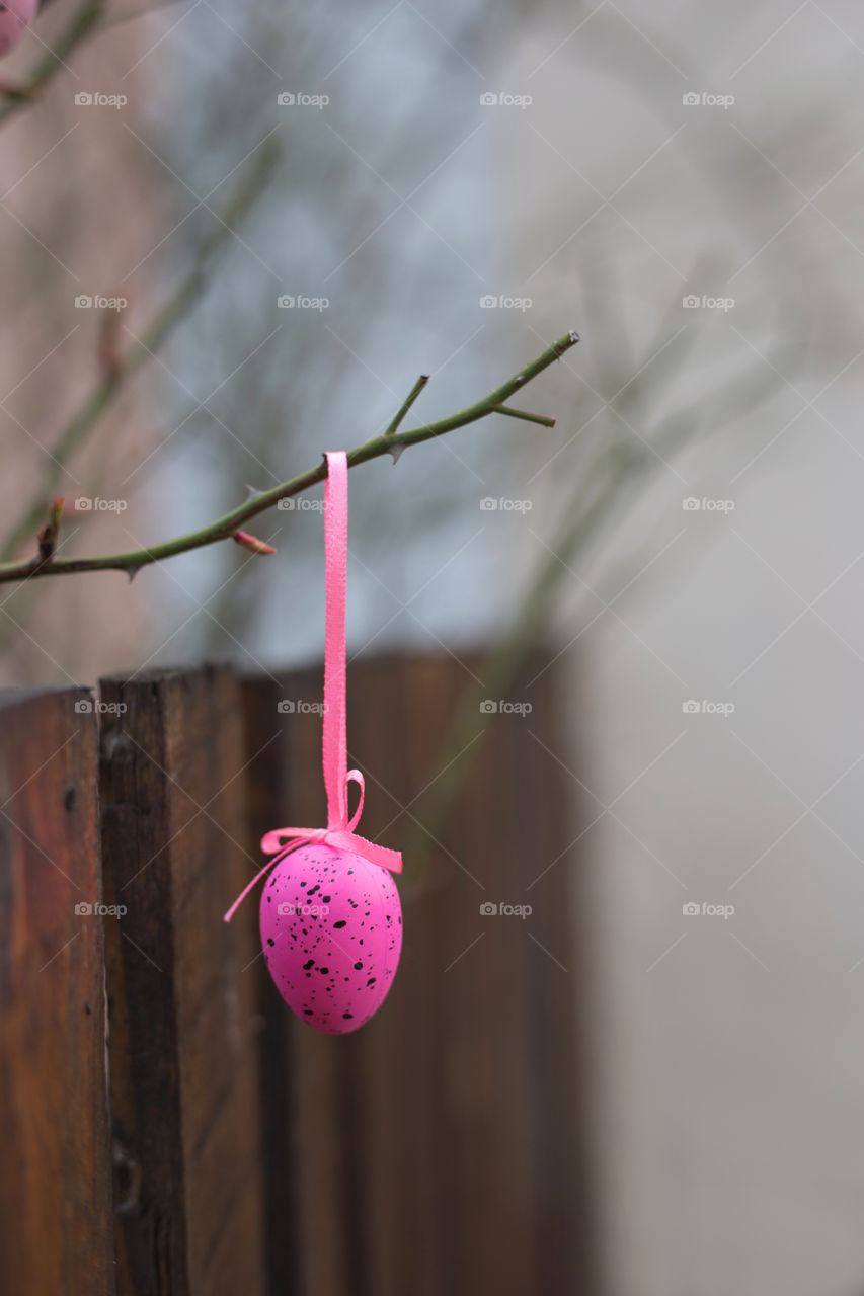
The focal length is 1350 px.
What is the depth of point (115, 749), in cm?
35.1
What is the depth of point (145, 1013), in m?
0.355
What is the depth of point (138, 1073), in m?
0.355
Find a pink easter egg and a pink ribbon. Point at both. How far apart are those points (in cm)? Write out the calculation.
Pink easter egg: pixel (331, 936), depth ≈ 32.2 cm
Pink ribbon: pixel (333, 707), depth ≈ 31.3 cm
Gap across the image ≈ 5.5 cm
Depth gap = 32.2 - 31.3 = 0.9 cm
Total distance = √(gap across the image² + depth gap²) = √(5.5² + 0.9²) = 5.6 cm
